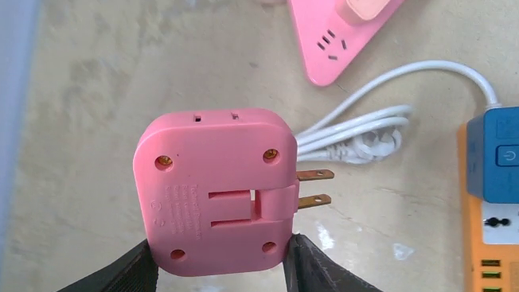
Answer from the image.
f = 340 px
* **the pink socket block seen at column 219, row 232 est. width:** 2.2 inches.
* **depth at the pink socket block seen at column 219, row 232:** 5.0 inches.
